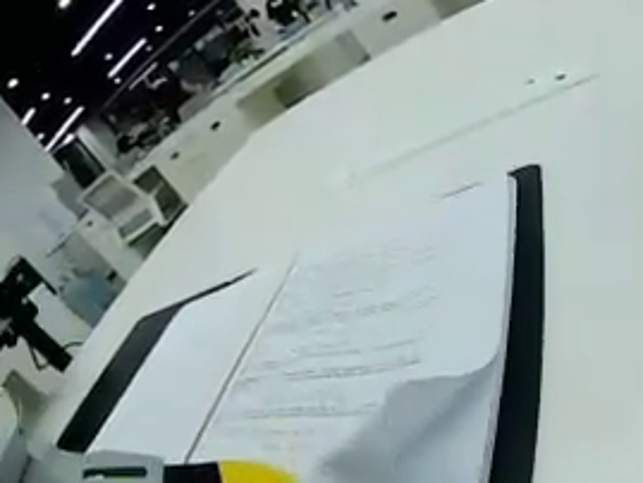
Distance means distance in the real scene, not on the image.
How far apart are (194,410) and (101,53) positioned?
5853 mm

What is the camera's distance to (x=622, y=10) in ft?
1.434

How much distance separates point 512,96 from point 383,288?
0.253m

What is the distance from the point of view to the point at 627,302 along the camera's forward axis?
0.183 metres

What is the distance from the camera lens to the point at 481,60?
0.565 metres

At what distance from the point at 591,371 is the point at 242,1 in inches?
231.41

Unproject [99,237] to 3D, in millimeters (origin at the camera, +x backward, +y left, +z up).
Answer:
(-3444, 1618, 52)

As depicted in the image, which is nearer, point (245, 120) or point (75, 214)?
point (245, 120)

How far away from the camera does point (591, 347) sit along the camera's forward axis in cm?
17.9

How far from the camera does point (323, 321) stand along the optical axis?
303 millimetres

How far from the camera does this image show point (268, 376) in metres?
0.291

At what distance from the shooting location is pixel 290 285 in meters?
0.373

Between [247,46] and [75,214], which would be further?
[247,46]

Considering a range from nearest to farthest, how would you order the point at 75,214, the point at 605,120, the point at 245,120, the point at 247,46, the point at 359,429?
1. the point at 359,429
2. the point at 605,120
3. the point at 245,120
4. the point at 75,214
5. the point at 247,46

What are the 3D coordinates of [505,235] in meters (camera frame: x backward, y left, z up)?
(-0.258, -0.098, 0.005)

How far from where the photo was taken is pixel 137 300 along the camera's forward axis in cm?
67.1

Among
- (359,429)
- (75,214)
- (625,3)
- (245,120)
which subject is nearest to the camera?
(359,429)

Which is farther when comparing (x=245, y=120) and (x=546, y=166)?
(x=245, y=120)

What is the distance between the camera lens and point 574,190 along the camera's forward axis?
0.870ft

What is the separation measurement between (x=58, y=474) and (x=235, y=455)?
105 mm

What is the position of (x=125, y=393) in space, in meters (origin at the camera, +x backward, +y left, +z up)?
(-0.432, 0.184, -0.140)

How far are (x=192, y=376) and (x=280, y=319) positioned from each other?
0.287 ft

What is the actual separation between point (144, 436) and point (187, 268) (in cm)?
31.2
